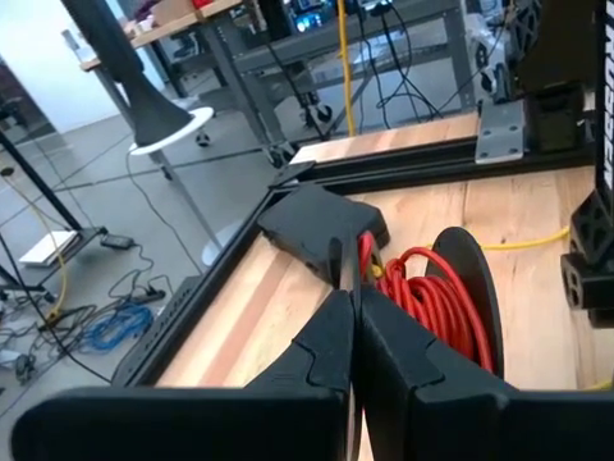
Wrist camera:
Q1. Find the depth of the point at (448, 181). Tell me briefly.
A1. 19.3 inches, roughly.

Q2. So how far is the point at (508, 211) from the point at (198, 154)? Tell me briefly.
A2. The distance is about 133.2 inches.

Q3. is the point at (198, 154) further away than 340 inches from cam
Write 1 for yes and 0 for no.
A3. 0

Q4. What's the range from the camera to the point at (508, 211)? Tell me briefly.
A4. Roughly 16.2 inches from the viewpoint.

